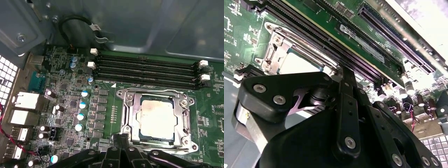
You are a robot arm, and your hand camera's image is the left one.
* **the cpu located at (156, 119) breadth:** 5 centimetres
